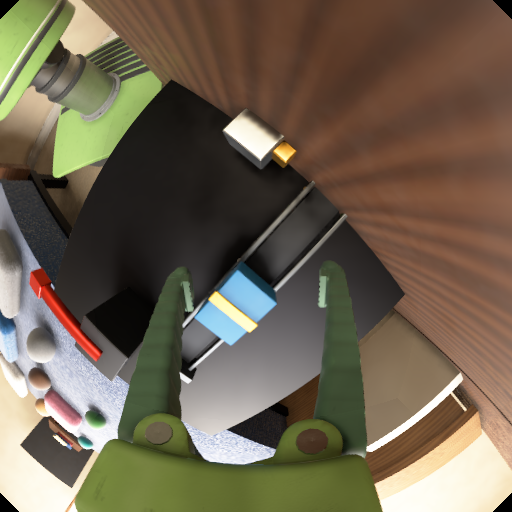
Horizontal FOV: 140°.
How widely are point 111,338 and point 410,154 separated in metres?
0.348

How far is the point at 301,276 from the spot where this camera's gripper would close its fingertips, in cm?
10.4

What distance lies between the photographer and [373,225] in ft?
0.685

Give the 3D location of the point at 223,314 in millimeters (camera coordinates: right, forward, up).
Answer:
(-41, 255, -73)

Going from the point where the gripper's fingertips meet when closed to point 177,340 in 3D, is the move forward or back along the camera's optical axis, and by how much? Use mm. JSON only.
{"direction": "back", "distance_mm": 109}

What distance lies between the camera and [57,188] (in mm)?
931

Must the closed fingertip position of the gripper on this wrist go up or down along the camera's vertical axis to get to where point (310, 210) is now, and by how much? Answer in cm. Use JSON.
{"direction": "up", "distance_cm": 9.1}

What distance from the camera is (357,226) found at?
26.5 cm

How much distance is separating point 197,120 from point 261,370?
0.439 metres

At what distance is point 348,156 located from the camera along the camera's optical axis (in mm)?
133

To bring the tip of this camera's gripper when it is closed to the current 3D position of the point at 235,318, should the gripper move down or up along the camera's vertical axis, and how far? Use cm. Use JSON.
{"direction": "down", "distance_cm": 4.9}

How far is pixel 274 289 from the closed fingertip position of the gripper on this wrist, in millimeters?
69

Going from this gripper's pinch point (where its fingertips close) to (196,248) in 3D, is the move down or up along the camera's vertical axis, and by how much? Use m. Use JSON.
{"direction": "up", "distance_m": 0.039}

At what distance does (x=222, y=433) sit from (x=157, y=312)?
847mm

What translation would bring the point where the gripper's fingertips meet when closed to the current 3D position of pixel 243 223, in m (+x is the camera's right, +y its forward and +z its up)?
(-0.017, 0.064, 0.074)

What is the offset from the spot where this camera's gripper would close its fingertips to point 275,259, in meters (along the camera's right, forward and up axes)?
(0.028, 0.065, 0.023)

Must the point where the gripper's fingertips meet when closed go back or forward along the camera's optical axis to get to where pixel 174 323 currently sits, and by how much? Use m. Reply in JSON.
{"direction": "back", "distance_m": 0.108}

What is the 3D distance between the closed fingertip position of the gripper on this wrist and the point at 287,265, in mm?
82

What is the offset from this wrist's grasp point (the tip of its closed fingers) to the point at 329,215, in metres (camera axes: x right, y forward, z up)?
(0.104, 0.049, 0.085)

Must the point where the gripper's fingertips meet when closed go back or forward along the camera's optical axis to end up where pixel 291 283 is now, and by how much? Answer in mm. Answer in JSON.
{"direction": "forward", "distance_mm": 81}
